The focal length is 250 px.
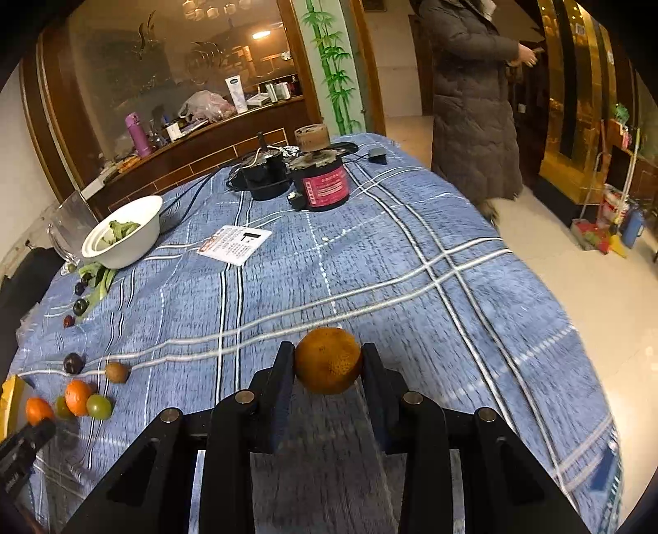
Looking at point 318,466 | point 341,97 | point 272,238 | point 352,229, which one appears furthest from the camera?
point 341,97

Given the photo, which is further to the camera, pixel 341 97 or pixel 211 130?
pixel 341 97

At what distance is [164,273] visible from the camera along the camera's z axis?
0.24 m

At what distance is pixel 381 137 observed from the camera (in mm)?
418

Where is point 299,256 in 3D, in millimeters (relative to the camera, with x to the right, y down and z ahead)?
(-22, -23, 214)

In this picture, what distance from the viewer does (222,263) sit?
237 millimetres

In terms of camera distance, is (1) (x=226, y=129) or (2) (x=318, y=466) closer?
(2) (x=318, y=466)

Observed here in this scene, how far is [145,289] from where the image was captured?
0.23 metres

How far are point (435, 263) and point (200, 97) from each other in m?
1.07

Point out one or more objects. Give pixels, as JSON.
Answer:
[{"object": "dark coat", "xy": [473, 102]}]

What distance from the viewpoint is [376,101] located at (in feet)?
2.60

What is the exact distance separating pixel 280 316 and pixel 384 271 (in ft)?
0.26

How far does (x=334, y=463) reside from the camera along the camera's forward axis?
10.2cm

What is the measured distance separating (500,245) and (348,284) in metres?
0.12

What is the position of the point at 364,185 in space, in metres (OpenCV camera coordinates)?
(0.045, -0.112, 0.270)

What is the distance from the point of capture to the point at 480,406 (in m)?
0.10

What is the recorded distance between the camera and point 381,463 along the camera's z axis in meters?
0.10

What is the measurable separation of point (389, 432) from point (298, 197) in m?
0.25
